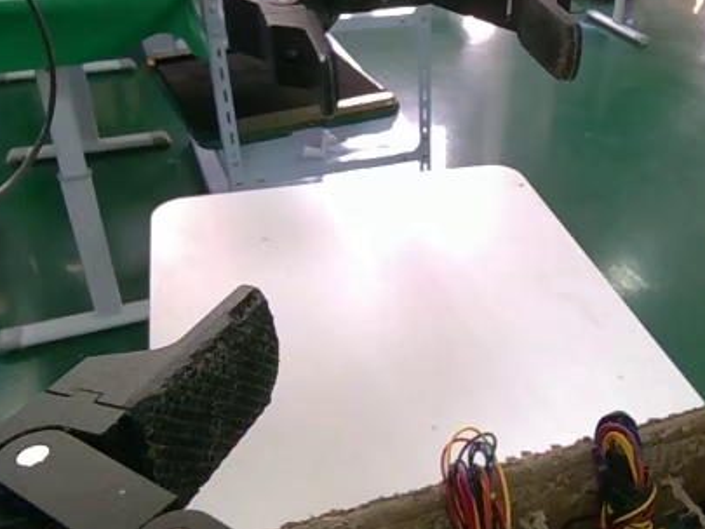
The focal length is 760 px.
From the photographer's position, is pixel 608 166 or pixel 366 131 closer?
pixel 366 131

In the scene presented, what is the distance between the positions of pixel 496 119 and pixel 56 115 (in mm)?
1901

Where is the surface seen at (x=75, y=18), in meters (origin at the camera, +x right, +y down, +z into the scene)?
(-0.488, -0.443, 1.421)

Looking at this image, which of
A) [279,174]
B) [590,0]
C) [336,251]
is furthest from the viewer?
[590,0]

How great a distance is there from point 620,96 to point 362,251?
8.478 feet

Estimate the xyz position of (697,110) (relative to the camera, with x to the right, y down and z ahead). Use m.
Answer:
(1.515, -0.679, 3.141)

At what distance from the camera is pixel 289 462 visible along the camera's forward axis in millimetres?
802

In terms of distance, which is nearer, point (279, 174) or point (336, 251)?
point (336, 251)

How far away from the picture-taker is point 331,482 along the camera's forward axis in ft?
2.54

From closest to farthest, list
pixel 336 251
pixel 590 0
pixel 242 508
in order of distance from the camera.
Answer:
pixel 242 508, pixel 336 251, pixel 590 0

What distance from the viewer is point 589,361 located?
0.89 m

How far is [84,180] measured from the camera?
1.72 metres

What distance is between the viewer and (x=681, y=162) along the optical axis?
2749mm

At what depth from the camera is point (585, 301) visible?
3.224 ft

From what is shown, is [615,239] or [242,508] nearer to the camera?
[242,508]

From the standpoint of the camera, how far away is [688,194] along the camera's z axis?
2.56 meters

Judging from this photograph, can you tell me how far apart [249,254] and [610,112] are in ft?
8.09

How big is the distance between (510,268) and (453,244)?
0.10 m

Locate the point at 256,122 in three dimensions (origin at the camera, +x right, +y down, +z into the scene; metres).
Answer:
(-0.221, -0.339, 1.847)

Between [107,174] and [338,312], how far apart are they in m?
1.88

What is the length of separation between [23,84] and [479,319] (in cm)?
295.4

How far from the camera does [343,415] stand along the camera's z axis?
0.85m

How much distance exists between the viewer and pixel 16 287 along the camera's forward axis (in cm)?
218.1
